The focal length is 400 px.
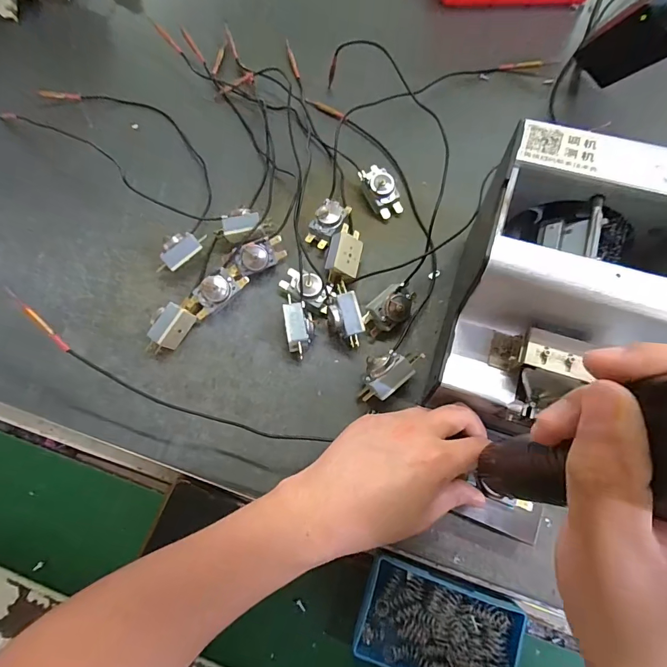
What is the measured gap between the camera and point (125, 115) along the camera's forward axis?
0.49 m

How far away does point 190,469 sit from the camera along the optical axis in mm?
340

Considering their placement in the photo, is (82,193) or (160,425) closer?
(160,425)

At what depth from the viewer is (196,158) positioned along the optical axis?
18.14 inches

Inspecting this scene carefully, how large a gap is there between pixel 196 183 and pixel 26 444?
0.32m

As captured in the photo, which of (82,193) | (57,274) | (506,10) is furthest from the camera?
(506,10)

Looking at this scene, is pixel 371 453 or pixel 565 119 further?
pixel 565 119

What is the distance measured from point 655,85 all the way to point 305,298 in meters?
0.47

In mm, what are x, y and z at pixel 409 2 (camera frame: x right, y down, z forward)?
(104, -452, 543)

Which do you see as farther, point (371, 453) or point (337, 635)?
point (337, 635)

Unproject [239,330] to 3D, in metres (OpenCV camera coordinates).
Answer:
(-0.091, -0.003, 0.385)

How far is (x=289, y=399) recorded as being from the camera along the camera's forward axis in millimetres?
356

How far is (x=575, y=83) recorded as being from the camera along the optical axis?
0.47 m

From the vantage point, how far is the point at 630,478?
0.383 feet

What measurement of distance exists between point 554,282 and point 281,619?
0.33m

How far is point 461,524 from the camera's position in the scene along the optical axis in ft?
1.02

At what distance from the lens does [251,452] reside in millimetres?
339

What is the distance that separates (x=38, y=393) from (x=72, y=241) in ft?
0.55

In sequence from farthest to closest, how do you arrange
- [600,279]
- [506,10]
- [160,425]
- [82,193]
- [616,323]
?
[506,10]
[82,193]
[160,425]
[616,323]
[600,279]

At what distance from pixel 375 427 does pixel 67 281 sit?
0.36 metres

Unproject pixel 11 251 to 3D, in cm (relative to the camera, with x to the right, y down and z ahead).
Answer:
(-34.7, -8.8, 42.9)

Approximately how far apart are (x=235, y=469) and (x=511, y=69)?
0.54 m

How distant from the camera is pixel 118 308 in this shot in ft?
1.31
